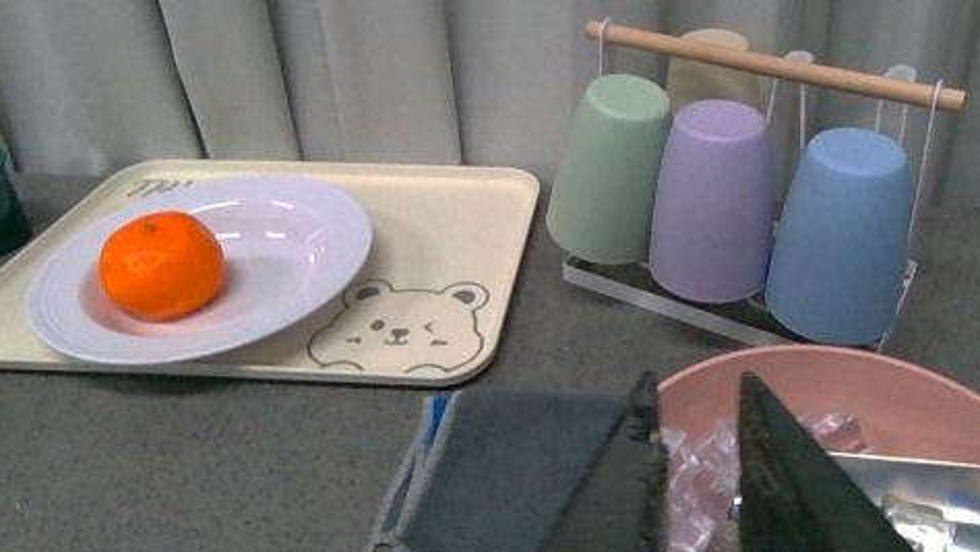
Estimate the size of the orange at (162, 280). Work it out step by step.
Real size ≈ 7.4 cm
Edges: (162, 211), (162, 319)
Size in the image = 319 - 211 = 108 px
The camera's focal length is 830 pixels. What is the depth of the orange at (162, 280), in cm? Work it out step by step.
Depth = focal length · real size / size in the image = 830 · 7.4 / 108 = 56.9 cm
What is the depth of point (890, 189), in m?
0.43
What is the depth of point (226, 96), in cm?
70.0
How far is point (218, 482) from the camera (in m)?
0.45
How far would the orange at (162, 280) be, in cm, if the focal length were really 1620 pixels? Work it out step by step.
Depth = focal length · real size / size in the image = 1620 · 7.4 / 108 = 111.0 cm
